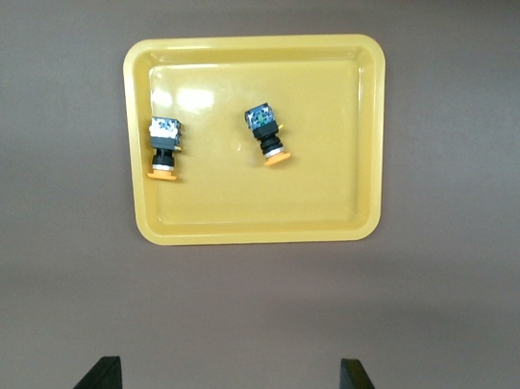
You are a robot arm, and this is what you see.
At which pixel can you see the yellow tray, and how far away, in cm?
(x=257, y=206), 53 cm
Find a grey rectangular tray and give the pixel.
no grey rectangular tray visible
